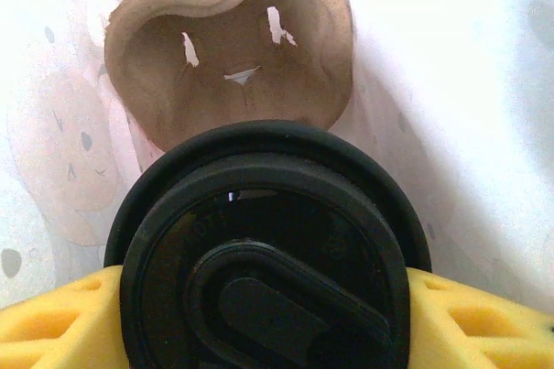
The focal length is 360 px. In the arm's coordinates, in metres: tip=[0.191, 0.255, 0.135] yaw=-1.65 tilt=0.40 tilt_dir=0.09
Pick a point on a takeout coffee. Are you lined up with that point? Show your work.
Takeout coffee: at (266, 250)
Where the gripper would land: (263, 289)
Error right in the image ≈ 0.001 m
Error up in the image ≈ 0.014 m
Image right, in the arm's axes = (cos(yaw), sin(yaw)) = (cos(-1.65), sin(-1.65)) = (-0.079, -0.997)
Image up, in the arm's axes = (-sin(yaw), cos(yaw)) = (0.997, -0.079)
Move = error right × image right + error up × image up = 0.001 × (-0.079, -0.997) + 0.014 × (0.997, -0.079) = (0.014, -0.002) m
Goal = tip + move = (0.191, 0.255) + (0.014, -0.002) = (0.205, 0.253) m
Distance to move = √(0.014² + (-0.002)²) = 0.014 m
Lined up (within 0.02 m)? 0.014 < 0.02, so yes
